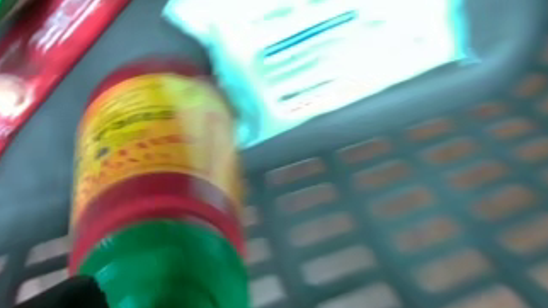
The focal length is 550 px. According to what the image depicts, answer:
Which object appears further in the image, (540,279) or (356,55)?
(356,55)

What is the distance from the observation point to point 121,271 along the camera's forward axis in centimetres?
13.0

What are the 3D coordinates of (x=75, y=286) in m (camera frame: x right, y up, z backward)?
(-0.031, -0.021, -0.096)

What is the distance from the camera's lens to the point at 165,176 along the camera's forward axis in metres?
0.16

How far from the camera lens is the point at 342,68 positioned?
9.73 inches

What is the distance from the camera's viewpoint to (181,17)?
23.5 centimetres

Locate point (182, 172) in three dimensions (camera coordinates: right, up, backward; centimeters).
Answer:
(-2.4, -0.5, -16.0)

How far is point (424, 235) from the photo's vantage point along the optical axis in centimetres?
21.1

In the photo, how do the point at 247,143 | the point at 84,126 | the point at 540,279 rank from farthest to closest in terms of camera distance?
the point at 247,143 → the point at 84,126 → the point at 540,279

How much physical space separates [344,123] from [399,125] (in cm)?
2.8

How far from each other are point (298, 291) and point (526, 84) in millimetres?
165

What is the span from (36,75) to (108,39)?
0.104ft

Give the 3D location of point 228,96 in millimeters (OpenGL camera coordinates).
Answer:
(-18, 25, -243)

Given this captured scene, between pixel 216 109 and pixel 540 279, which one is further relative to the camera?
pixel 216 109

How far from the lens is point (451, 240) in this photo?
0.20 meters

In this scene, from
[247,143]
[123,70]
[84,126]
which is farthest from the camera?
[247,143]

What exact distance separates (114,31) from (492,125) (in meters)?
0.18

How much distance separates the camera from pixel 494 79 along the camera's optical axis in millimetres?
282

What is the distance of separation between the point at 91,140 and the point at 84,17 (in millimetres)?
74

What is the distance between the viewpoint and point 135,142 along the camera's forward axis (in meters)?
0.17

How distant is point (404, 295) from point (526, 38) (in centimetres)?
16.8

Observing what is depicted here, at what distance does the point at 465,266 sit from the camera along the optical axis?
193mm

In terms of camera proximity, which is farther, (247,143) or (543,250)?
(247,143)
